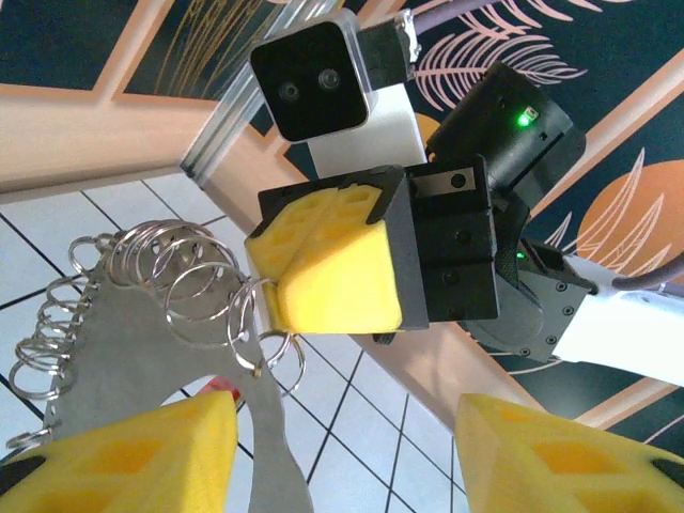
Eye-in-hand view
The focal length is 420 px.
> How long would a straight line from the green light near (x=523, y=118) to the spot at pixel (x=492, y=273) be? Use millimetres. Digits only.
101
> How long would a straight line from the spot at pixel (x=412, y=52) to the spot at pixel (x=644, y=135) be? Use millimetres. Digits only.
552
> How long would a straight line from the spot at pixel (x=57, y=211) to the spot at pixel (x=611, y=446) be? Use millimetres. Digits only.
505
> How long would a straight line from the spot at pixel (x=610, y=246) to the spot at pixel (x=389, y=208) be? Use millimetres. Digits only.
613
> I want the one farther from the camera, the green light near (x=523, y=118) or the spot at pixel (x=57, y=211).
spot at pixel (x=57, y=211)
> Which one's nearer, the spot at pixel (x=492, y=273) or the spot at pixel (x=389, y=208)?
spot at pixel (x=389, y=208)
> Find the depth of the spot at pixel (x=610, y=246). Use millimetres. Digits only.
612
